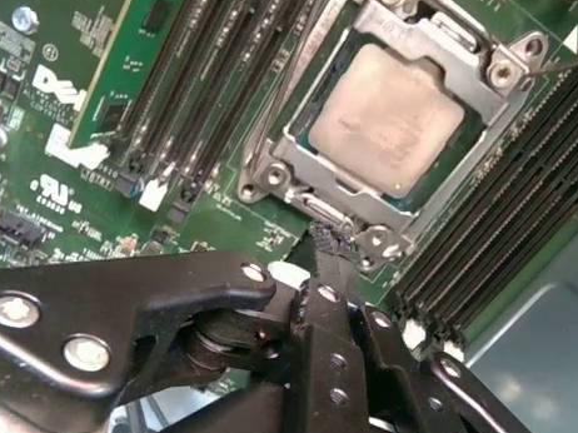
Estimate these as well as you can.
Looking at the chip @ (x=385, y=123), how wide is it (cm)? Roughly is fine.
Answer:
roughly 4 cm
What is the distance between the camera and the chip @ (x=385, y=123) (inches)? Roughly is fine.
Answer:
About 7 in from the camera.
